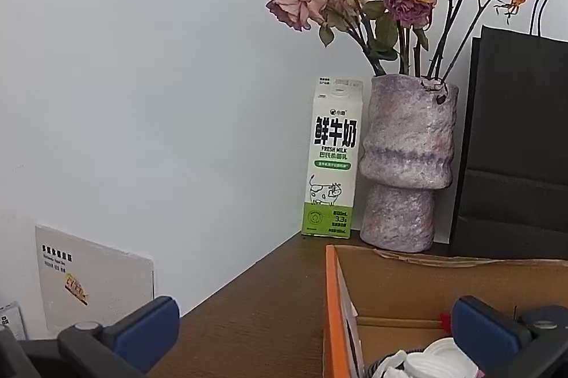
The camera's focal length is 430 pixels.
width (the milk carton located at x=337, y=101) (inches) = 2.7
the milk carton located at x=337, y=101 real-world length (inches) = 9.1
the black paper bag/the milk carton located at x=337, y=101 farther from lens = milk carton
